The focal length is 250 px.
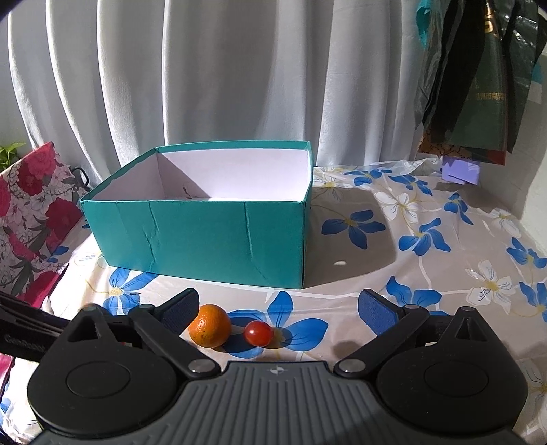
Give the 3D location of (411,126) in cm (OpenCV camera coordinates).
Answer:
(32.8, -25.2, 52.1)

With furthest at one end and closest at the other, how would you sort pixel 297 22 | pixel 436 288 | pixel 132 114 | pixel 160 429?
pixel 132 114 → pixel 297 22 → pixel 436 288 → pixel 160 429

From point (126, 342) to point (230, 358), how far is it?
0.516 ft

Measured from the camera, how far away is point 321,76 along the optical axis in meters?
0.462

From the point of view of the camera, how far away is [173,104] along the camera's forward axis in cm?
44.2

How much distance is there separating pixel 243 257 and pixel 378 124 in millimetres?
452

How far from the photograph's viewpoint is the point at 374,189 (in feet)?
1.551

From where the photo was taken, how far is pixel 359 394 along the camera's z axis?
0.046 metres

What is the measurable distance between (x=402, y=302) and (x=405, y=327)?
212 millimetres

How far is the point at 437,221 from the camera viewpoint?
14.14 inches

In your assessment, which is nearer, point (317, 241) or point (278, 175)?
point (317, 241)

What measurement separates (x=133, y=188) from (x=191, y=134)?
0.194 m

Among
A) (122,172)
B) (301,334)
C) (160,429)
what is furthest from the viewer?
(122,172)

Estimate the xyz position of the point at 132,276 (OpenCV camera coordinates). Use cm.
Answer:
(-19.3, 6.2, 30.0)

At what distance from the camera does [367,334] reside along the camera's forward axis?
227mm

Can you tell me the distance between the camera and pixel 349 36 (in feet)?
1.287

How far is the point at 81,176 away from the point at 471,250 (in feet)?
2.908

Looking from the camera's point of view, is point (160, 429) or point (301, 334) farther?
point (301, 334)

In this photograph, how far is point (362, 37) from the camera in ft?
1.274

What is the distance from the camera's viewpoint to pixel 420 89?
359mm

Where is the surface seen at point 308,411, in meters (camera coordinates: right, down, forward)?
(0.006, 0.037, 0.042)

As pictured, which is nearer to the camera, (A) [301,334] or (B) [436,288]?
(A) [301,334]

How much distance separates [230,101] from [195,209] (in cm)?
35.0
